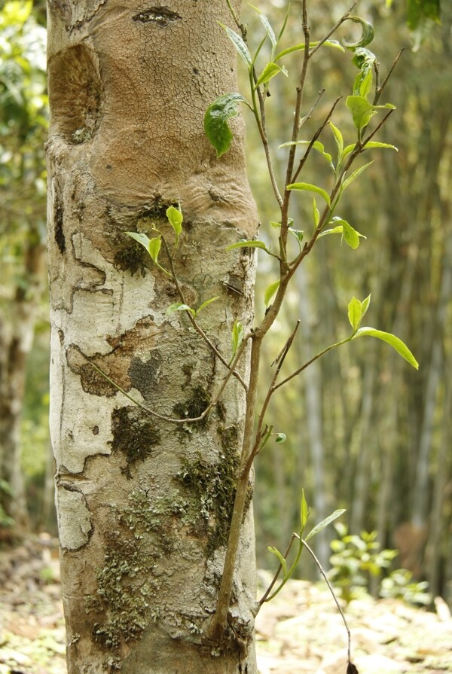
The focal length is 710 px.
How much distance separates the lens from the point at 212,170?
1099mm

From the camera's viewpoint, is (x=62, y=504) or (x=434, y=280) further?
(x=434, y=280)

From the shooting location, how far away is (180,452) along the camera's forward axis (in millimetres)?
1020

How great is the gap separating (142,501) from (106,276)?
333 millimetres

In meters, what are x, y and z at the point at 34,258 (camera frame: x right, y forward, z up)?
(-0.97, 3.57, 0.40)

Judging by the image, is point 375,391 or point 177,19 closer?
point 177,19

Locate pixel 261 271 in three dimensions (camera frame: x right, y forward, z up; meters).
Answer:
(0.38, 7.68, 0.71)

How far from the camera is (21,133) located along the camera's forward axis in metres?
2.79

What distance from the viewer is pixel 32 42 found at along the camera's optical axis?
2611mm

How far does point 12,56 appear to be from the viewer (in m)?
2.51

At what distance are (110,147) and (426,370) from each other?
483 cm

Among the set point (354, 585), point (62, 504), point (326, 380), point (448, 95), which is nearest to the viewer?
point (62, 504)

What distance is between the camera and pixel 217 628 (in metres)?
0.97

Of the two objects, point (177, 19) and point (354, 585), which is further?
point (354, 585)

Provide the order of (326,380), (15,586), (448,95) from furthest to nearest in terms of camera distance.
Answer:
(326,380)
(448,95)
(15,586)

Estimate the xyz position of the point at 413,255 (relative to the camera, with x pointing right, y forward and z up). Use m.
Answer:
(1.42, 5.33, 0.61)

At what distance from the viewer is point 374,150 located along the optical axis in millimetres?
5484

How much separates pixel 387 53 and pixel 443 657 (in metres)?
4.13

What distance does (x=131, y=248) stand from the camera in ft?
3.45

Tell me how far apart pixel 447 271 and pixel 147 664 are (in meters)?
4.53

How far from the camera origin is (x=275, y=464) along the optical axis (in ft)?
28.0

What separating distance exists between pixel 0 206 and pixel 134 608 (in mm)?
2506

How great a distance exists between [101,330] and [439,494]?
14.9 feet
